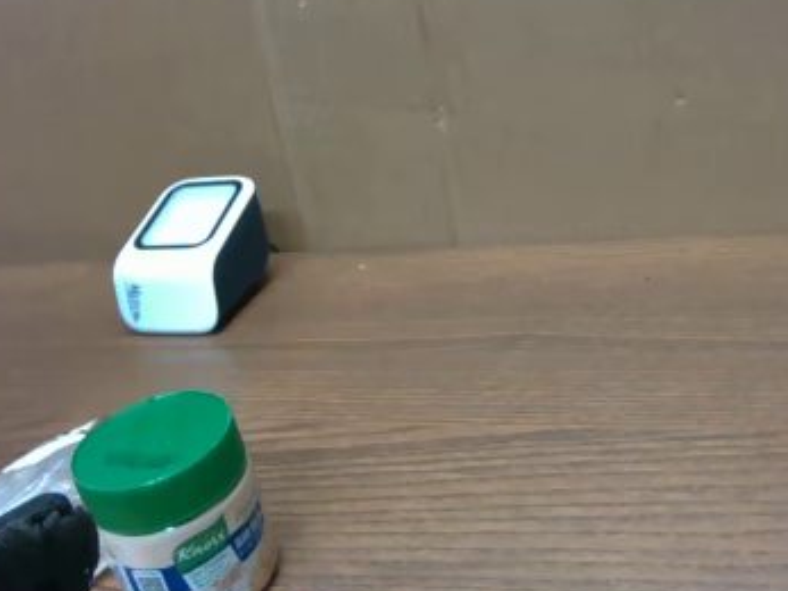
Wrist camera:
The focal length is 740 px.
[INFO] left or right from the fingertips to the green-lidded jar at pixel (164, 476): left
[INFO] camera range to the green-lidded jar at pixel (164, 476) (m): 0.283
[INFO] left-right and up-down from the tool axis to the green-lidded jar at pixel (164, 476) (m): left 0.120 / down 0.120
